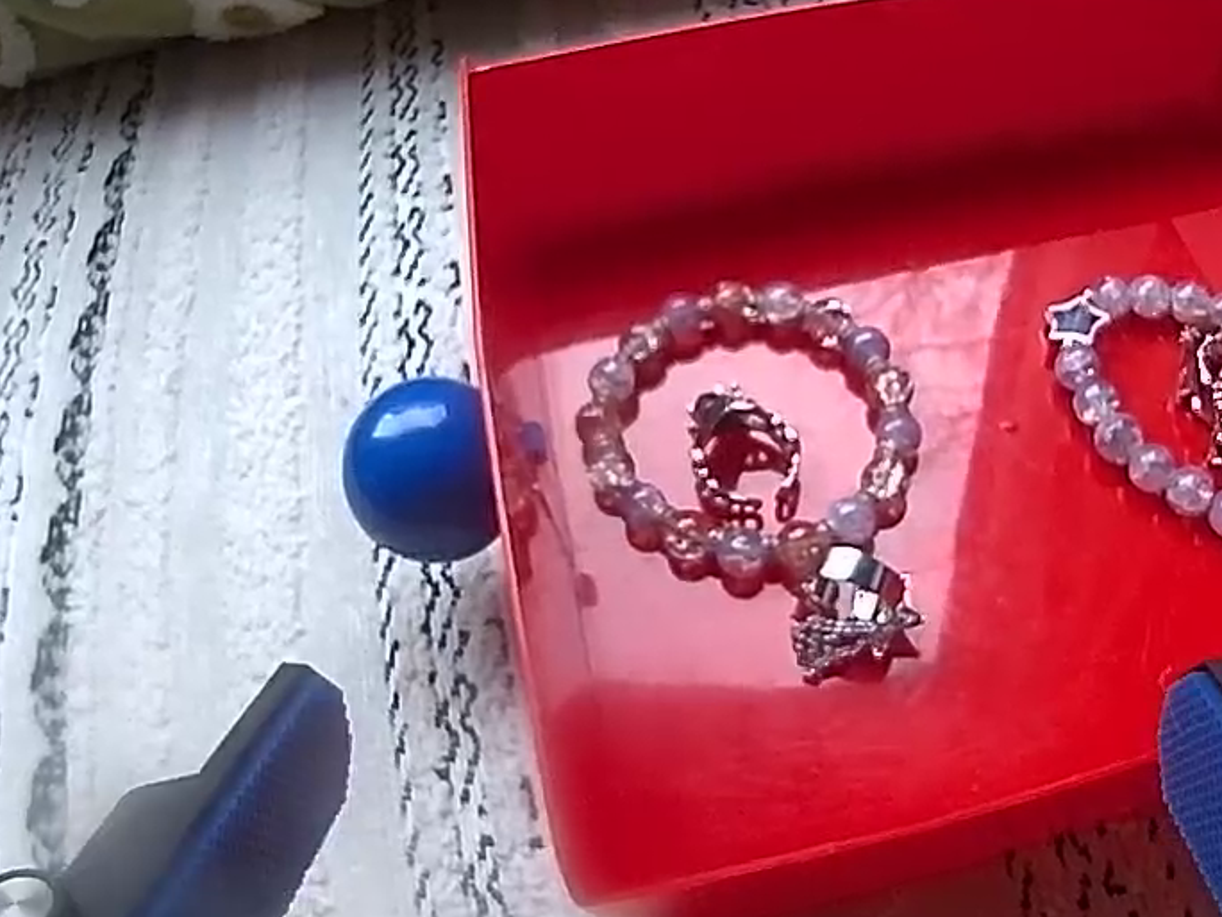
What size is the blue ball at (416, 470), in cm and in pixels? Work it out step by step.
Real size ~ 3.2 cm
Edge pixels: (401, 382), (433, 561)
Size in pixels = sqrt((433 - 401)**2 + (561 - 382)**2) = 182 px
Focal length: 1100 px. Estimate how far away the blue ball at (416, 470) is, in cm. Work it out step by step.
Distance = focal length * real size / size in pixels = 1100 * 3.2 / 182 = 19.3 cm
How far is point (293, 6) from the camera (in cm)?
31.4
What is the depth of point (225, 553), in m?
0.23
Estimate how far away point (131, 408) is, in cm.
24.9
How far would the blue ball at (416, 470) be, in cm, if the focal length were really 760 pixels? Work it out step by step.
Distance = focal length * real size / size in pixels = 760 * 3.2 / 182 = 13.4 cm
